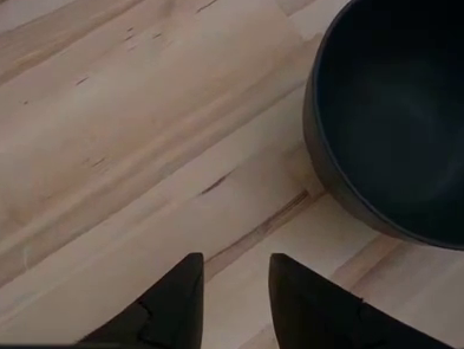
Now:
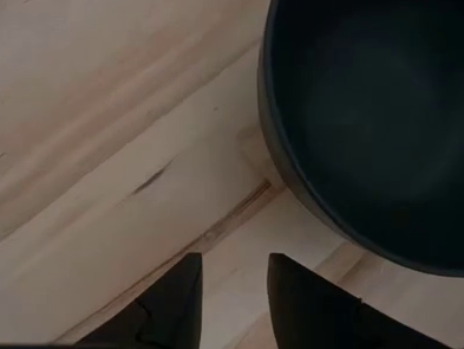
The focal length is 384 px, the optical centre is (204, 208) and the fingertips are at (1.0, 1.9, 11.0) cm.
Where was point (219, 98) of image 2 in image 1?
[269, 126]
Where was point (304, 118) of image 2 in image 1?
[337, 141]
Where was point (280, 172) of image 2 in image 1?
[321, 178]
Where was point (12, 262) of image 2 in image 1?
[104, 241]
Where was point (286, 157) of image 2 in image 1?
[329, 162]
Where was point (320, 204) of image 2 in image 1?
[361, 199]
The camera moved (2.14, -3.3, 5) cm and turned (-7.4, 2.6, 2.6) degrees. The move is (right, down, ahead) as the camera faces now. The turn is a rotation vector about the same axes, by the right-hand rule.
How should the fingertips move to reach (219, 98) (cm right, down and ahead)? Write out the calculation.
Same point in image 1: (269, 126)
Lens distortion: small
Corrected for the turn = (269, 126) rotated by (7.4, -2.6, -2.6) degrees = (248, 70)
Parallax in x = 248 - 219 = 29 px
Pixels from centre = 248 - 204 = 44 px
Depth = (focal length * move right - pixels from centre * move ahead) / parallax = (384 * 2.14 - 44 * 5) / 29 = (821.76 - 220) / 29 = 601.76 / 29 = 20.8 cm
Right of the camera = (x - centre x) * depth / focal length = (219 - 204) * 20.8 / 384 = 0.8 cm
Down from the camera = (y - centre y) * depth / focal length = (98 - 208) * 20.8 / 384 = -6.0 cm
From the fingertips = (right, down, depth) - fingertips = (0.8, -6.0, 20.8) - (1.0, 1.9, 11.0) = (-0.2, -7.9, 9.8) cm
If I closed now, would that point be between the fingertips? no
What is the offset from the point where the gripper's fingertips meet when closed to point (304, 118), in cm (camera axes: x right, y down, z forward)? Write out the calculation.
Same point in image 1: (337, 141)
Lens distortion: small
Corrected for the turn = (337, 141) rotated by (7.4, -2.6, -2.6) degrees = (317, 84)
Parallax in y = 84 - 118 = -34 px
Pixels from centre = 84 - 208 = -124 px
Depth = (focal length * move down - pixels from centre * move ahead) / parallax = (384 * (-3.3) - (-124) * 5) / (-34) = (-1267.2 - (-620)) / (-34) = -647.2 / (-34) = 19.0 cm
Right of the camera = (x - centre x) * depth / focal length = (304 - 204) * 19.0 / 384 = 4.9 cm
Down from the camera = (y - centre y) * depth / focal length = (118 - 208) * 19.0 / 384 = -4.5 cm
From the fingertips = (right, down, depth) - fingertips = (4.9, -4.5, 19.0) - (1.0, 1.9, 11.0) = (3.9, -6.4, 8.0) cm
If I closed now, would that point be between the fingertips? no
